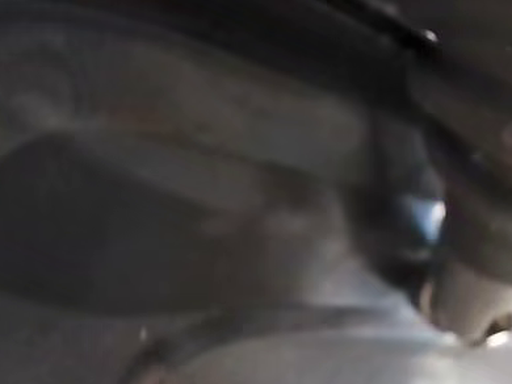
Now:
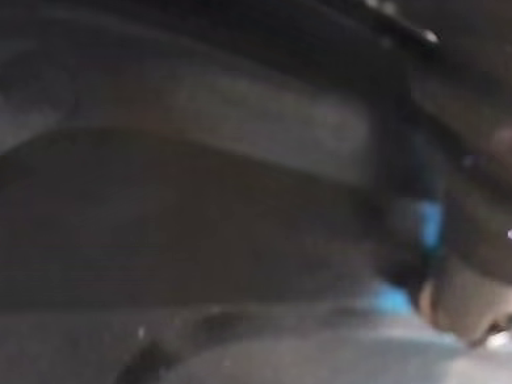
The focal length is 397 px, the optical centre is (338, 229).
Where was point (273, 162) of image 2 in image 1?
moved
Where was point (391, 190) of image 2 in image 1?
moved
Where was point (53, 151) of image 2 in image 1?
moved
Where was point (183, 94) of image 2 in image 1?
moved
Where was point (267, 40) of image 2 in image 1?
moved
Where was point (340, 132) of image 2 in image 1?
moved
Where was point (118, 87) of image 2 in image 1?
moved
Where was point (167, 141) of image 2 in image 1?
moved
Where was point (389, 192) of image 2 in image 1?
moved
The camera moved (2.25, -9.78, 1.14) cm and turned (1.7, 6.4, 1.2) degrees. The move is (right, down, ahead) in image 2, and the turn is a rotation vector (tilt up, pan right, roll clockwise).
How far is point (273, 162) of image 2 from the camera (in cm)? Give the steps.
Same point in image 1: it moved, so can't triangulate
Depth by eye ≈ 8.8 cm
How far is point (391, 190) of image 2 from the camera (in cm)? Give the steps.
Same point in image 1: it moved, so can't triangulate
Depth by eye ≈ 9.6 cm
